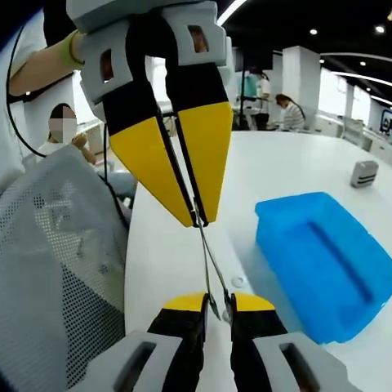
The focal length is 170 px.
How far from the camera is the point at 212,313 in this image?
13.3 centimetres

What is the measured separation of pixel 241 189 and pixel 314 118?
3.62 metres

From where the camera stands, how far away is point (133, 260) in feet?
0.63

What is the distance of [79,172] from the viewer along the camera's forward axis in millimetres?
205

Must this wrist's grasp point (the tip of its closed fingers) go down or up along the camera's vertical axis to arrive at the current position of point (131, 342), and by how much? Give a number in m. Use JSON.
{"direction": "up", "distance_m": 0.017}

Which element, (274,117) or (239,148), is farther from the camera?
(274,117)

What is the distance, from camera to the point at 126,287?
16.0 centimetres

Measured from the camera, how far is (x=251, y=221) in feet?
0.76

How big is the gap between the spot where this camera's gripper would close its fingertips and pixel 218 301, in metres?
0.04

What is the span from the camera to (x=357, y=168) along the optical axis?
27.4cm

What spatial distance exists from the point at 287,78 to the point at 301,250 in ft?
14.41

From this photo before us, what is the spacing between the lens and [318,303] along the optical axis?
0.09 m

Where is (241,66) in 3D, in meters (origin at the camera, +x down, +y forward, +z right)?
(-1.376, 1.390, 0.423)

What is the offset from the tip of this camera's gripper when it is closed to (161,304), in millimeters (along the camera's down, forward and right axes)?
(34, 25, -57)

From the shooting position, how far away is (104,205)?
0.753 feet

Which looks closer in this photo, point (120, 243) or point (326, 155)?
point (120, 243)

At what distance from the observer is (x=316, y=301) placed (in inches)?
3.48

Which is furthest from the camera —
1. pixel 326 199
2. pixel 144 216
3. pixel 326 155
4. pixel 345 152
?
pixel 345 152

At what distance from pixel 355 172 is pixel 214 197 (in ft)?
1.44

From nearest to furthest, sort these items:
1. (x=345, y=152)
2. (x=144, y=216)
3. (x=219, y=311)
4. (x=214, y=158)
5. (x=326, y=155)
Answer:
(x=214, y=158), (x=219, y=311), (x=144, y=216), (x=326, y=155), (x=345, y=152)

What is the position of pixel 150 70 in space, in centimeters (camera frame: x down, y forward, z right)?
(-302.4, 323.0, -118.4)

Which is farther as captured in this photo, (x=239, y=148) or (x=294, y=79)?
(x=294, y=79)

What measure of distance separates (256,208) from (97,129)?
4.02m

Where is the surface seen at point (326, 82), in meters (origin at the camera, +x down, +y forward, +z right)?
(-3.402, 3.047, 3.539)

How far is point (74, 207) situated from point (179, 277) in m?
0.15

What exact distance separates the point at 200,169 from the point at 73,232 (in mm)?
178

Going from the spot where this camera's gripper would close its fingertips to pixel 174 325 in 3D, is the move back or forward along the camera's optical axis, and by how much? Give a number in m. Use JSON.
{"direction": "back", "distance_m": 0.060}
